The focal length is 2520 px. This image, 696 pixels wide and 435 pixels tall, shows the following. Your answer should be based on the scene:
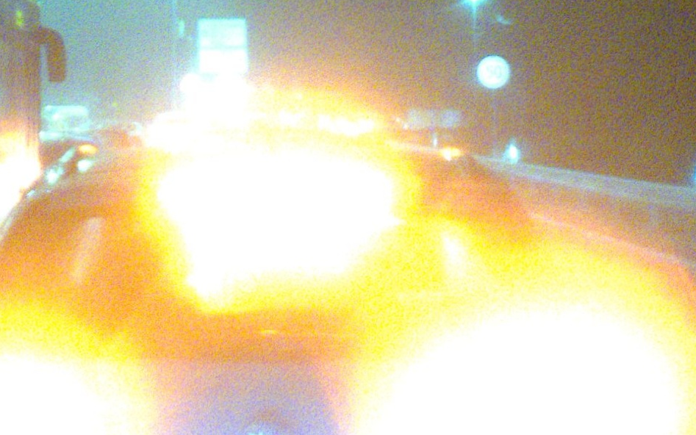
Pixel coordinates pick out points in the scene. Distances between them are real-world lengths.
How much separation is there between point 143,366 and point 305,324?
345mm

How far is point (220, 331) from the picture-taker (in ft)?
16.7

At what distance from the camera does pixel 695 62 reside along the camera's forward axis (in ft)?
196

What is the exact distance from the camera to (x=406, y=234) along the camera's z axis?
5.46 meters

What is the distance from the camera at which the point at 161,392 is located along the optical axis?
5.21 meters

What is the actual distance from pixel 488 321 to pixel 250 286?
0.67 metres

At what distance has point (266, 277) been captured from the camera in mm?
5211

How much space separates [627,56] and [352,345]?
6878 cm

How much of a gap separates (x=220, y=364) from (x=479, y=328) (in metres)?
0.59

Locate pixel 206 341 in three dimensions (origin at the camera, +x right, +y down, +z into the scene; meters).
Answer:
(-0.29, 0.25, 5.17)

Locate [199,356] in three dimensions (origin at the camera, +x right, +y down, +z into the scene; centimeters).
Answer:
(-31, 28, 520)

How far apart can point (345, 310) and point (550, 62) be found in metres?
56.5

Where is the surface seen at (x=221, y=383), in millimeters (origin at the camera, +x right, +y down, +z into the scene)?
(-258, 338, 5143)

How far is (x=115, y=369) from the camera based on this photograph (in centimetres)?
526

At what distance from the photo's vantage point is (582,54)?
61634 millimetres

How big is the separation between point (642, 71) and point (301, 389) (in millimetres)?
69034

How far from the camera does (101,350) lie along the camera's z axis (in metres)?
5.28

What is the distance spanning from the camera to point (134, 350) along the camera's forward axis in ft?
17.0
